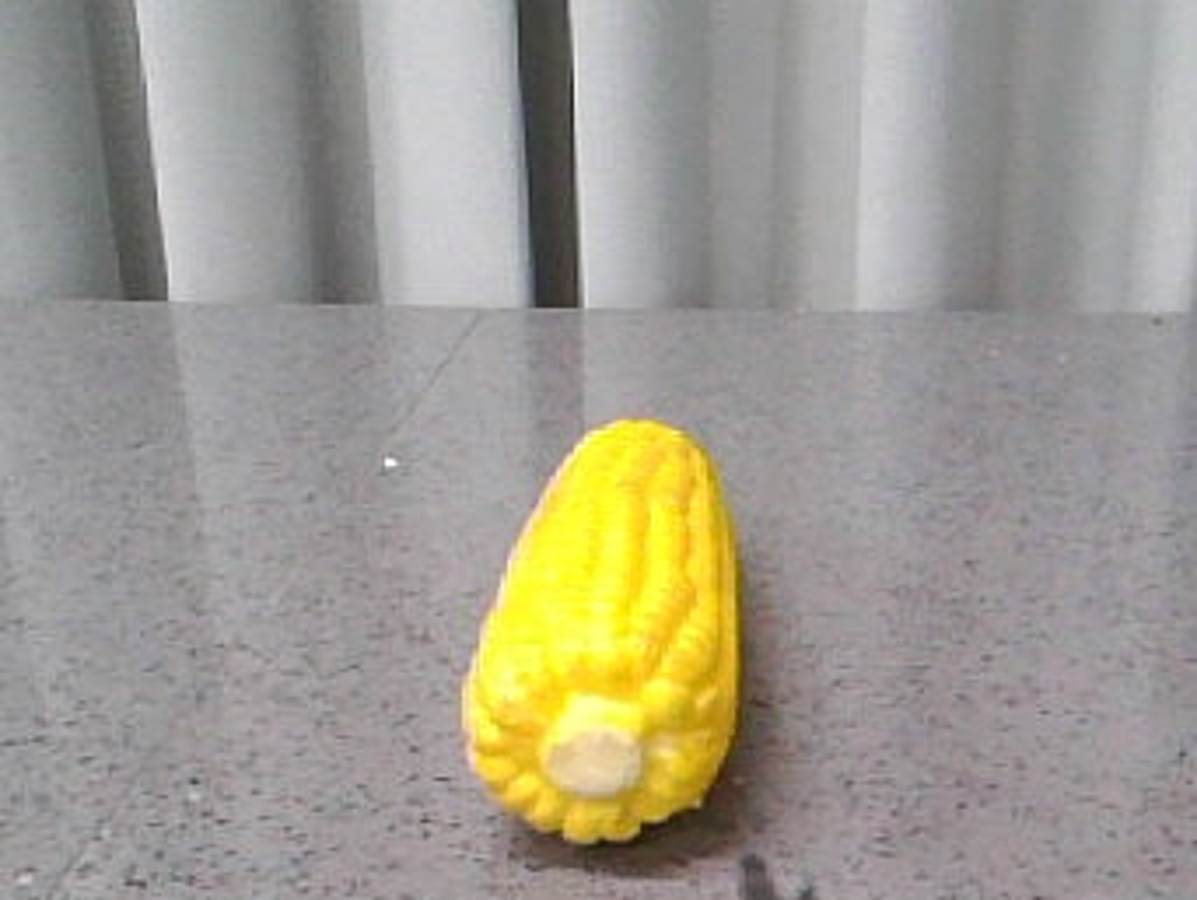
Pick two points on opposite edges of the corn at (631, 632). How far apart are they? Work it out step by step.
Physical size ≈ 4.9 cm
Edges: (481, 632), (743, 632)
Apparent size = 743 − 481 = 262 px
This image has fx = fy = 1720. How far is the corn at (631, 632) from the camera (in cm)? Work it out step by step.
Depth = focal length × physical size ÷ apparent size = 1720 × 4.9 ÷ 262 = 32.2 cm
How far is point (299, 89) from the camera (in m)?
0.713
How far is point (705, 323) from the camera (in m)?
0.684
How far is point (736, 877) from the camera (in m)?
0.310
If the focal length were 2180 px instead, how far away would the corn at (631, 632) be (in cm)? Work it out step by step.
Depth = focal length × physical size ÷ apparent size = 2180 × 4.9 ÷ 262 = 40.8 cm
